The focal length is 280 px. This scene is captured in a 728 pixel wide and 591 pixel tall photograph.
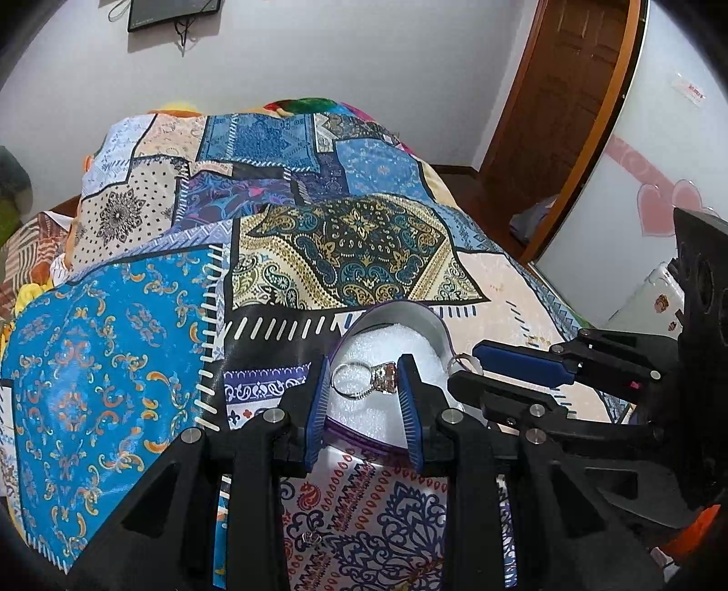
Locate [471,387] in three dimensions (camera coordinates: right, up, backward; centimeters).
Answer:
(5.0, -4.4, -12.0)

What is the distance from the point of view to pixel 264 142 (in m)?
0.525

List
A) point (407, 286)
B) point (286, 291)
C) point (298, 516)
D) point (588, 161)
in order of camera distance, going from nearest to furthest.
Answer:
point (298, 516) < point (286, 291) < point (407, 286) < point (588, 161)

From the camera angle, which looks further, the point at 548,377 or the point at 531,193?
the point at 531,193

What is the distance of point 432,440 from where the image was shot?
7.1cm

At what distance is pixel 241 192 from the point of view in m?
0.314

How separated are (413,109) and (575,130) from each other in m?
1.055

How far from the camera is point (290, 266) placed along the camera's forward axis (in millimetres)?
191

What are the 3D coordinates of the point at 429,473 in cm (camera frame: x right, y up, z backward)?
(1.8, -5.1, -6.6)

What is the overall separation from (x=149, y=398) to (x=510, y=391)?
197 millimetres

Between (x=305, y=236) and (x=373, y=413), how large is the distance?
140 mm

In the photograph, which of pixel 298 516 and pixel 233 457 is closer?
pixel 233 457

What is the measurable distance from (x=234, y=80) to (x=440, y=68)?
3.846ft

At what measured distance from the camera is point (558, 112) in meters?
1.184

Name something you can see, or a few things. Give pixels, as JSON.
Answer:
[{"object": "stone ring", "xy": [364, 380]}]

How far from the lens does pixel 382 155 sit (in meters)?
0.588

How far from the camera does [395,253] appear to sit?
25.9 cm

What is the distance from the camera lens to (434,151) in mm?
1795
